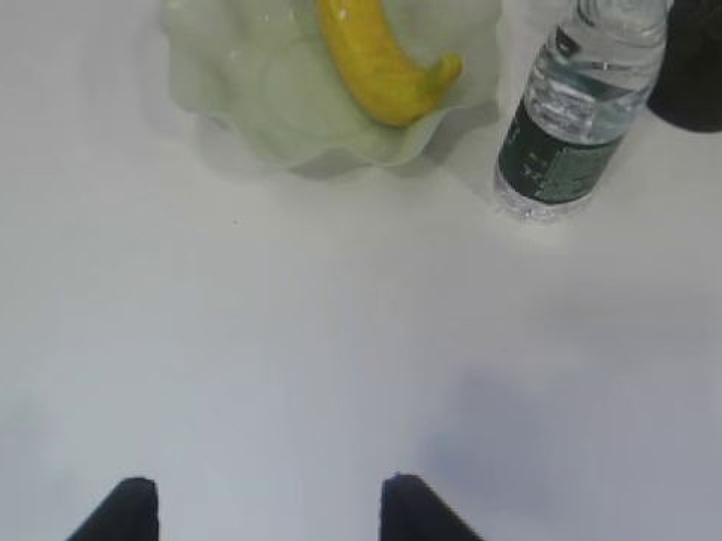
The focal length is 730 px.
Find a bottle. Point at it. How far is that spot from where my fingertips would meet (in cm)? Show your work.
Where the fingertips would meet: pixel (270, 529), depth ≈ 12.0 cm
Bottle: pixel (593, 74), depth ≈ 36.1 cm
Ahead = object depth − fingertip depth = 36.1 − 12.0 = 24.1 cm
Right of the fingertips ≈ 16.1 cm
Down from the fingertips ≈ -15.8 cm
Total distance = √(ahead² + right² + down²) = √(24.1² + 16.1² + (-15.8)²) = 33.0 cm
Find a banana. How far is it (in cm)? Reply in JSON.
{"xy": [394, 89], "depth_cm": 45.6}
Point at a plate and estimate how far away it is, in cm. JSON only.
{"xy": [250, 66], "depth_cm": 52.1}
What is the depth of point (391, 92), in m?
0.46
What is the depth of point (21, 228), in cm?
48.0
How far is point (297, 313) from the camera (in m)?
0.45
